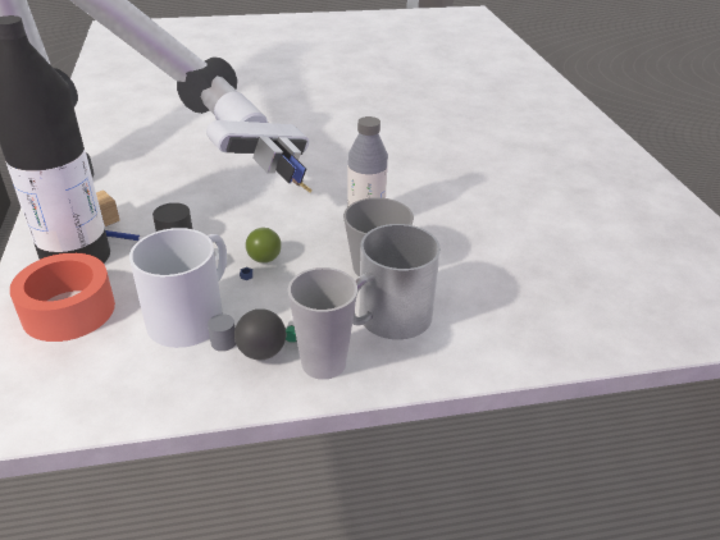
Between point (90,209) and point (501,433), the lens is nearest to point (90,209).
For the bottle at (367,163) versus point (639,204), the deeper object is point (639,204).
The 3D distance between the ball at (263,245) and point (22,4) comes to 459 mm.
